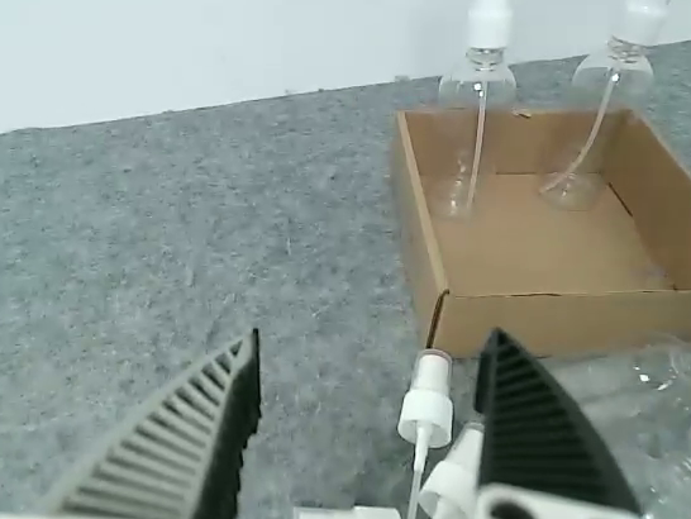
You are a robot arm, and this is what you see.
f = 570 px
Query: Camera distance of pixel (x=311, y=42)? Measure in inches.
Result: 20.0 inches.
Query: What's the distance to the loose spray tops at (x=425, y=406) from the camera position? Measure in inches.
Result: 10.5 inches.
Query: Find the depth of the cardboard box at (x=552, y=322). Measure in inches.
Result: 12.1 inches.
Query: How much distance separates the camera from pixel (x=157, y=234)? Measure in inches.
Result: 15.1 inches.
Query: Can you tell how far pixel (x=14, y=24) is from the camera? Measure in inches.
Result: 17.2 inches.
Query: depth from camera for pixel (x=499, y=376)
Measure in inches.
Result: 4.3 inches.
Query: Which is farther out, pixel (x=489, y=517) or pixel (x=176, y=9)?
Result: Pixel (x=176, y=9).
